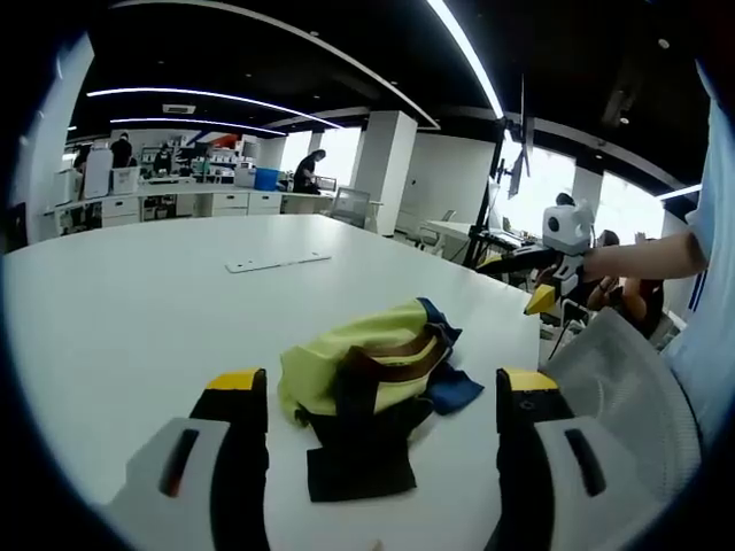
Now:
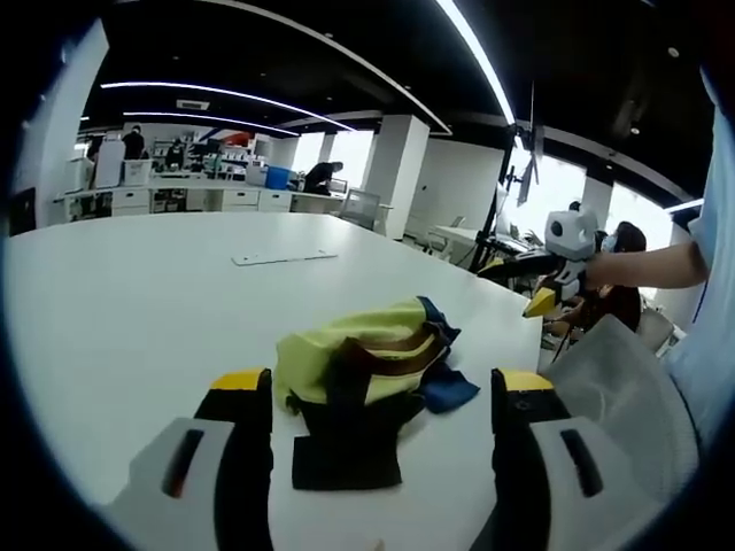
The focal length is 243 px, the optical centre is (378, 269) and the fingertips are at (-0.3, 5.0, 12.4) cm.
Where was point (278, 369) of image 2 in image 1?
[283, 381]
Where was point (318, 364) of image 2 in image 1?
[325, 375]
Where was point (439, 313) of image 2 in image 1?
[439, 314]
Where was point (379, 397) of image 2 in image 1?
[388, 405]
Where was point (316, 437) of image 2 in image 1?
[327, 449]
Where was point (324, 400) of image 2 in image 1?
[333, 411]
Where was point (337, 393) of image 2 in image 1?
[346, 403]
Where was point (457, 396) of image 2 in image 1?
[462, 396]
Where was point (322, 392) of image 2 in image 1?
[330, 403]
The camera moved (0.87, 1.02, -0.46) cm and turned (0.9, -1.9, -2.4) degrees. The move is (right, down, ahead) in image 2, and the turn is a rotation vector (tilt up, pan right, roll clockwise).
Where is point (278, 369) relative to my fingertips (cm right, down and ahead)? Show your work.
Same point in image 1: (283, 381)
Lens distortion: too large to triangulate
Depth by eye ≈ 20.9 cm
Right of the camera ≈ -9.8 cm
Down from the camera ≈ 9.7 cm
Offset = (right, down, depth) - fingertips = (-9.8, 9.7, 20.9) - (-0.3, 5.0, 12.4) = (-9.5, 4.7, 8.5) cm
Between the fingers? no
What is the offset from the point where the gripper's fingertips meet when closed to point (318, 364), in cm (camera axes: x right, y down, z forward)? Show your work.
Same point in image 1: (325, 375)
Lens distortion: too large to triangulate
Depth by eye ≈ 20.4 cm
Right of the camera ≈ -5.5 cm
Down from the camera ≈ 8.6 cm
Offset = (right, down, depth) - fingertips = (-5.5, 8.6, 20.4) - (-0.3, 5.0, 12.4) = (-5.2, 3.6, 8.0) cm
Between the fingers? no
